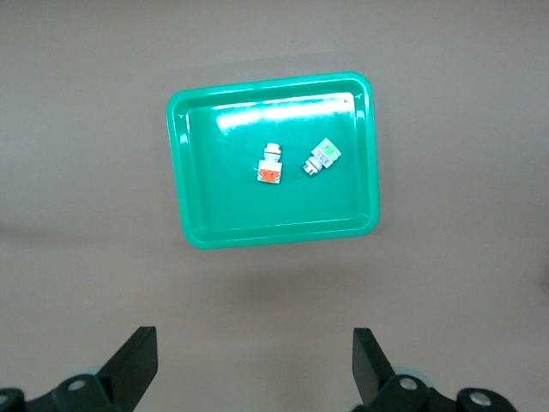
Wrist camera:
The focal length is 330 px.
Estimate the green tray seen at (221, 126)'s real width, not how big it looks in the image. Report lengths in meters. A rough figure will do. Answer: Best guess: 0.33 meters.
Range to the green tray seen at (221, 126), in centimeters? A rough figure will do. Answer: It's roughly 56 centimeters from the lens.
